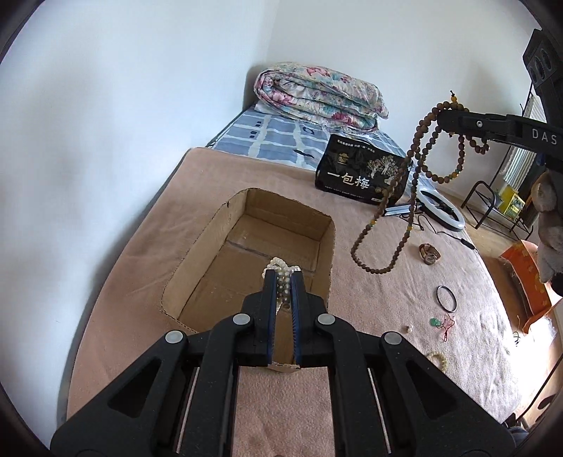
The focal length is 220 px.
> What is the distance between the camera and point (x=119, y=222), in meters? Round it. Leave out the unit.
0.29
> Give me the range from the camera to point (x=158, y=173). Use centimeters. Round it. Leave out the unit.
40
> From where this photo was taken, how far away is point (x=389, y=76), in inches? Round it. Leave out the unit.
47
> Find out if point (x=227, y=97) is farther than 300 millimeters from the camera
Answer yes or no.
Yes.
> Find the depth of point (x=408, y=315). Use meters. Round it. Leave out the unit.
0.31
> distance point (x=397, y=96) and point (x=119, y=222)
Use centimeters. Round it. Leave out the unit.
181
